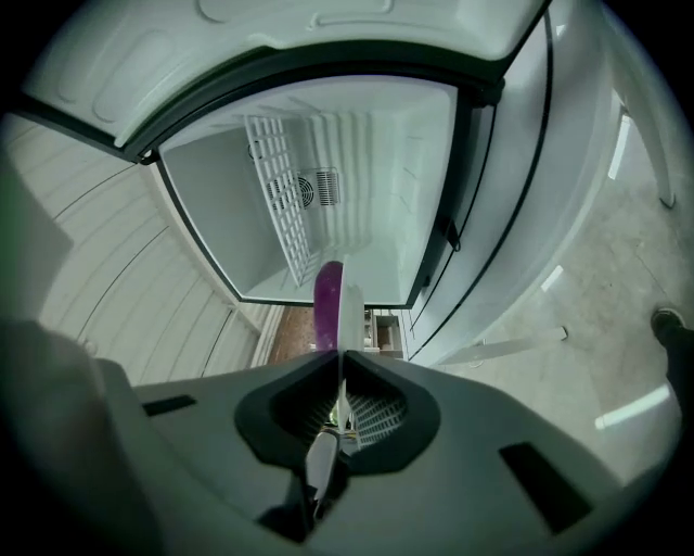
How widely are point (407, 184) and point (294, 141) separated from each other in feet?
0.879

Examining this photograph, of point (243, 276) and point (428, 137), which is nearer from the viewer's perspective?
point (428, 137)

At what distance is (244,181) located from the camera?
336 mm

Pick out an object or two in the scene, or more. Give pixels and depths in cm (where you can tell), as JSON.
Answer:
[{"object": "eggplant", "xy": [326, 303], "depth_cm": 14.8}, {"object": "plate", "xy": [351, 314]}]

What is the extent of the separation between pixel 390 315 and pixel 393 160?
2.689 metres

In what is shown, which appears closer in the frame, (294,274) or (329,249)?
(294,274)

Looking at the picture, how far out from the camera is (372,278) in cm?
40.4

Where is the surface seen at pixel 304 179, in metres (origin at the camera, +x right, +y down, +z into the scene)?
(-0.103, -0.231, 0.362)

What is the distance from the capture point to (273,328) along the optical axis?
293.7cm

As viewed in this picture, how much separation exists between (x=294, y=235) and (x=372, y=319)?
8.541 ft

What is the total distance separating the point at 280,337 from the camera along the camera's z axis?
300.9 centimetres

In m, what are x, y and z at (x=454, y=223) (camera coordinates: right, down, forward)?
(0.173, -0.081, 0.227)

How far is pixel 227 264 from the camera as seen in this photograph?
0.331 meters

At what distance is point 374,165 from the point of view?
1.111ft

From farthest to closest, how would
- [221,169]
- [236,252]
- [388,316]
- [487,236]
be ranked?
[388,316] > [236,252] > [221,169] > [487,236]

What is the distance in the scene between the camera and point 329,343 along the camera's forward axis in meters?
0.140

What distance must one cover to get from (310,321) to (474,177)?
3.372m

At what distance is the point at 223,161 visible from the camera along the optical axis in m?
0.261
